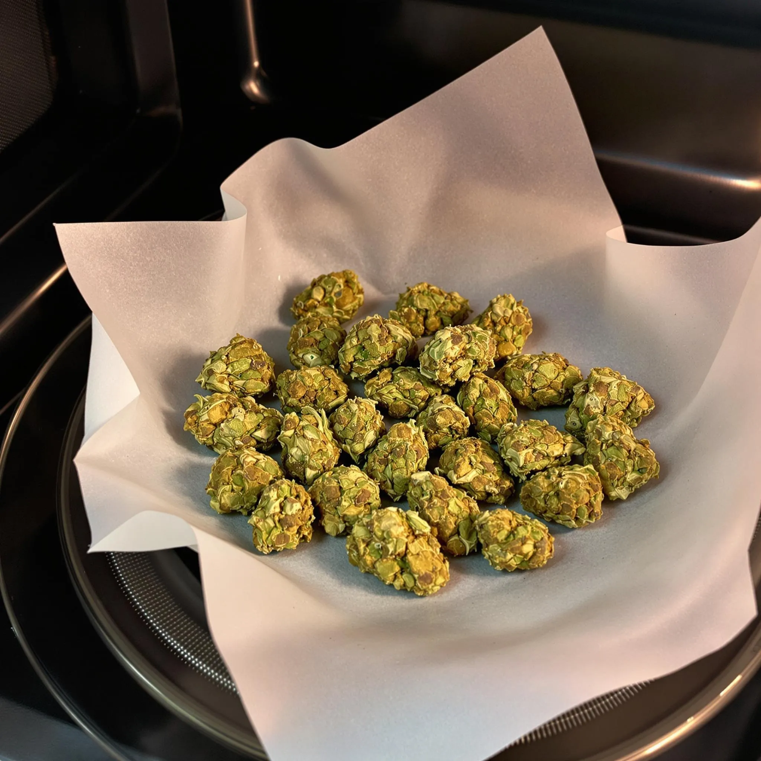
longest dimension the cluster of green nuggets 17.0 cm
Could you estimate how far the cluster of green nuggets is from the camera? 47.7 cm
